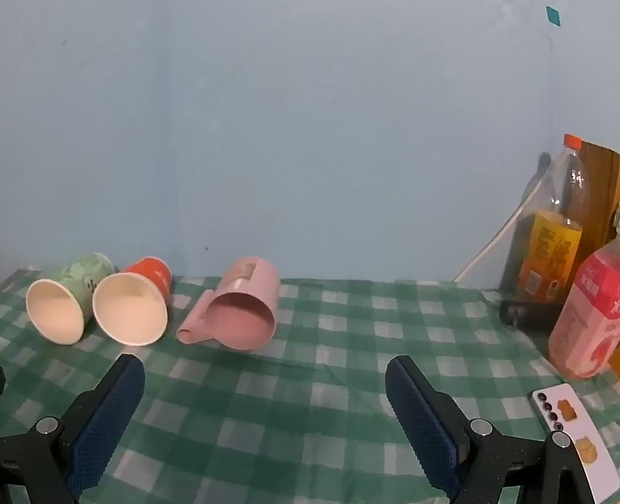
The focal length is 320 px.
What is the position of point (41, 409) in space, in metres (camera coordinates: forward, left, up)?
(0.200, 0.253, -0.149)

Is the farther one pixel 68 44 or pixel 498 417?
pixel 68 44

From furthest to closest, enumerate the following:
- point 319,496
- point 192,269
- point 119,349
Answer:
1. point 192,269
2. point 119,349
3. point 319,496

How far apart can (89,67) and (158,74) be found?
120 mm

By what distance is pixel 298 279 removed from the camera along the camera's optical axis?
0.47 m

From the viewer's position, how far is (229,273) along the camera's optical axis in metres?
0.35

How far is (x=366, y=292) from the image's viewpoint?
0.45 metres

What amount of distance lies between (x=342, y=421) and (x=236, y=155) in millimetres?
328

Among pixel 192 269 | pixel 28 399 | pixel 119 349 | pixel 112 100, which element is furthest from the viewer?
pixel 192 269

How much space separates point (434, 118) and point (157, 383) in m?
0.44

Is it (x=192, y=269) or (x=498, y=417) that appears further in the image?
(x=192, y=269)

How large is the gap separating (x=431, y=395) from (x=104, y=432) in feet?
0.31

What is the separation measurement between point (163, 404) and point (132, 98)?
37.9 cm

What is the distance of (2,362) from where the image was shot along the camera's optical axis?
23.4 centimetres

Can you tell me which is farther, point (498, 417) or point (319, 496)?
point (498, 417)

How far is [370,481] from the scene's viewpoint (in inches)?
7.66

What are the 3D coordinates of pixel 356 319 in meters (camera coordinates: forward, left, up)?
(0.389, -0.058, -0.082)

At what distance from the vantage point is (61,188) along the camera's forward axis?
0.40m

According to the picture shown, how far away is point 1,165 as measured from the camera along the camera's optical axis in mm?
365

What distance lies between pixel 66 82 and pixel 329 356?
52.4 centimetres

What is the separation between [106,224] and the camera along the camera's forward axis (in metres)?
0.42

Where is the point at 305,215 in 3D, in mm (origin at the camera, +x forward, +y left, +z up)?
(429, 6, 49)

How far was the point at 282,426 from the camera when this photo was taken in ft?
0.79
